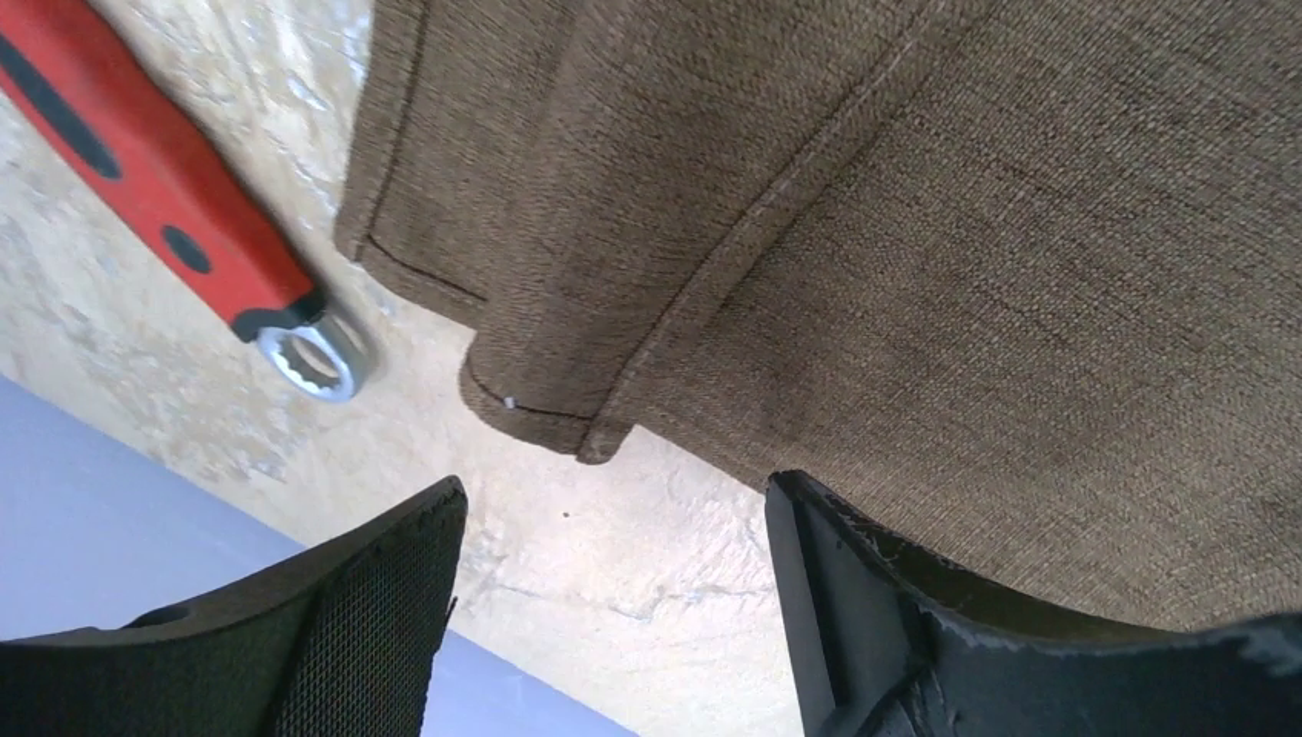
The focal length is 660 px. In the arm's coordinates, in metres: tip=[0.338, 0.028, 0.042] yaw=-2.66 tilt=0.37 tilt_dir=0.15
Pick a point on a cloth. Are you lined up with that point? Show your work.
Cloth: pixel (874, 241)
Going straight down, the gripper lands at: (668, 407)
Error right in the picture ≈ 0.040 m
Error up in the picture ≈ 0.055 m
Picture right, in the arm's axes = (cos(yaw), sin(yaw)) = (cos(-2.66), sin(-2.66)) = (-0.886, -0.463)
Picture up, in the arm's axes = (-sin(yaw), cos(yaw)) = (0.463, -0.886)
Move = error right · picture right + error up · picture up = 0.040 · (-0.886, -0.463) + 0.055 · (0.463, -0.886) = (-0.010, -0.067) m
Target = tip + move = (0.338, 0.028) + (-0.010, -0.067) = (0.328, -0.039) m
Length of the move = √((-0.010)² + (-0.067)²) = 0.068 m
Lined up (within 0.02 m)? 0.068 ≥ 0.02, so no
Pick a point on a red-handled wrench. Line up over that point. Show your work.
Red-handled wrench: pixel (74, 80)
Going straight down, the gripper lands at: (668, 407)
Error right in the picture ≈ -0.130 m
Error up in the picture ≈ 0.070 m
Picture right, in the arm's axes = (cos(yaw), sin(yaw)) = (cos(-2.66), sin(-2.66)) = (-0.886, -0.463)
Picture up, in the arm's axes = (-sin(yaw), cos(yaw)) = (0.463, -0.886)
Move = error right · picture right + error up · picture up = -0.130 · (-0.886, -0.463) + 0.070 · (0.463, -0.886) = (0.148, -0.002) m
Target = tip + move = (0.338, 0.028) + (0.148, -0.002) = (0.486, 0.026) m
Length of the move = √(0.148² + (-0.002)²) = 0.148 m
Lined up before the move (within 0.02 m)? 0.148 ≥ 0.02, so no
